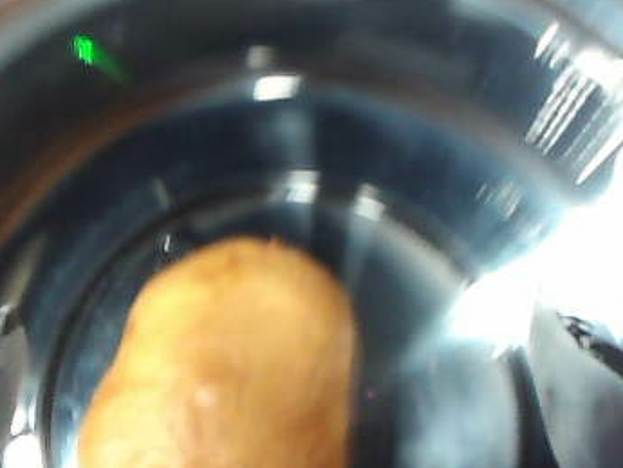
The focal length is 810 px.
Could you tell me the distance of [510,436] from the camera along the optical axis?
0.230 meters

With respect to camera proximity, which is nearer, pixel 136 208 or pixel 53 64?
pixel 53 64

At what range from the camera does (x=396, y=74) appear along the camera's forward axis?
0.672ft

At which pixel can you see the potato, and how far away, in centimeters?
(217, 420), 16.2 centimeters

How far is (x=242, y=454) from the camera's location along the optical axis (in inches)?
6.32

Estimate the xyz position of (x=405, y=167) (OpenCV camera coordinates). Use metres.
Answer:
(0.027, -0.019, 0.231)

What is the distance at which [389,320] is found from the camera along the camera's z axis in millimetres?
245

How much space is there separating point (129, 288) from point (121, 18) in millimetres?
85

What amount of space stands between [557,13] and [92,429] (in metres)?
0.127

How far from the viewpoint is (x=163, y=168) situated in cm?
23.3

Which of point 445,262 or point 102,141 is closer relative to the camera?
point 102,141

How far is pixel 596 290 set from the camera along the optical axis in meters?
0.203

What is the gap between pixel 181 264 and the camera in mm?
187

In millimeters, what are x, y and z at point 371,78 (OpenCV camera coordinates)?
(16, -41, 211)

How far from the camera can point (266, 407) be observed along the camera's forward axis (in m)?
0.163

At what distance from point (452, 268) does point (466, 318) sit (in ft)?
0.052

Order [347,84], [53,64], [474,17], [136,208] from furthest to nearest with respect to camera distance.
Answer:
[136,208]
[347,84]
[53,64]
[474,17]

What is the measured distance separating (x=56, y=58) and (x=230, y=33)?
4.3 centimetres
